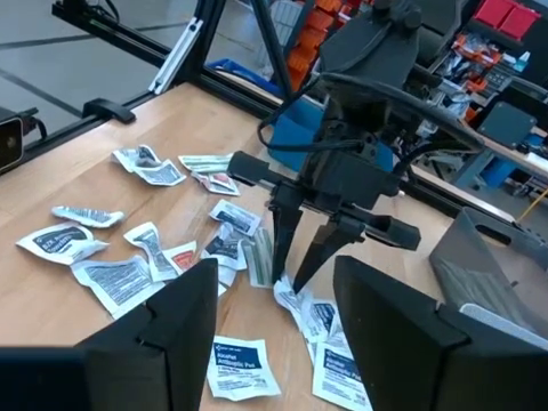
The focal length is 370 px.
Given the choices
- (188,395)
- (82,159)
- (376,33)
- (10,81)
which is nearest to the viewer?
(188,395)

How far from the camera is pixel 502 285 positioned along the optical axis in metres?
0.386

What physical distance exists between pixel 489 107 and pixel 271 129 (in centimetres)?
183.7

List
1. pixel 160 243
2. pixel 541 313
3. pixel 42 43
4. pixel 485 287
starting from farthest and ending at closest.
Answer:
1. pixel 42 43
2. pixel 541 313
3. pixel 485 287
4. pixel 160 243

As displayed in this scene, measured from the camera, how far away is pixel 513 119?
202.0 centimetres

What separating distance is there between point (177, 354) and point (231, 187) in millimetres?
389

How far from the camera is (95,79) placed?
2225 millimetres

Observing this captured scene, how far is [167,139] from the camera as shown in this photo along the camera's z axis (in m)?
0.473

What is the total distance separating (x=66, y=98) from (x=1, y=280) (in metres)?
2.037

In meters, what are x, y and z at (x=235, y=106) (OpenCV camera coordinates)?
(-0.071, -0.179, 0.667)

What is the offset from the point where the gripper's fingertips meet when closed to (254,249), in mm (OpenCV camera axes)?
(-21, 26, 265)

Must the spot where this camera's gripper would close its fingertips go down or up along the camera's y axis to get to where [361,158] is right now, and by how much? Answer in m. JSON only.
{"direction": "up", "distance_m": 0.055}

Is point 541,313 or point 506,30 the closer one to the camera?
point 541,313

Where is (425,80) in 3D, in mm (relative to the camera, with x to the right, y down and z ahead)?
(128, -107, 328)

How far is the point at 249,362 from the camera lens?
10.72 inches

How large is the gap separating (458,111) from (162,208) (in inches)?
80.66

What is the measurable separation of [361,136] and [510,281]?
377 millimetres

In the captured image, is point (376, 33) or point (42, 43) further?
point (42, 43)

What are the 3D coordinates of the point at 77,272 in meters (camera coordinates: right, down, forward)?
(-0.145, 0.049, 0.259)

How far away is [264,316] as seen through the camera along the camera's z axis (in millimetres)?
315

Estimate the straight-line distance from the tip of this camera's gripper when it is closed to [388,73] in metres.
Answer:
0.204

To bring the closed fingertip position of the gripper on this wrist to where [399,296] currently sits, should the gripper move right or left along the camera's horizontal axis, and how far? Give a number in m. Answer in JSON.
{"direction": "right", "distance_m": 0.026}

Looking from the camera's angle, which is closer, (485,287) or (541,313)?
(485,287)

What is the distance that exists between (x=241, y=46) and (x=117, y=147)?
10.839ft

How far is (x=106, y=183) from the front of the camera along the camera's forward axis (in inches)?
13.97

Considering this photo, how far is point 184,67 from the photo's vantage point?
63.2cm

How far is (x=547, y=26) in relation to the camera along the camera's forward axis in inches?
147.82
